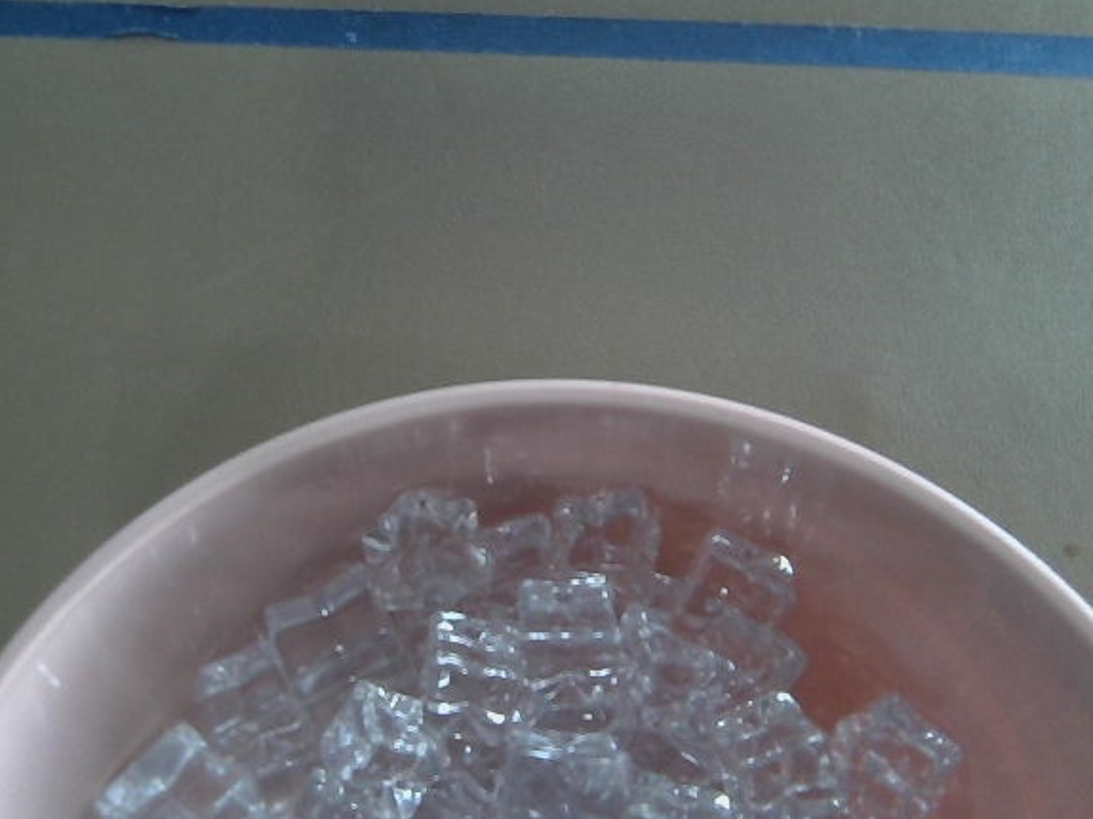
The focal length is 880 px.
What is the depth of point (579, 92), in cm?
22.7
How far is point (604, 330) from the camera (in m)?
0.225
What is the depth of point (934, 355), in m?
0.220
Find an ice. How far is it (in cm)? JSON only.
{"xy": [895, 762], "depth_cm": 17.3}
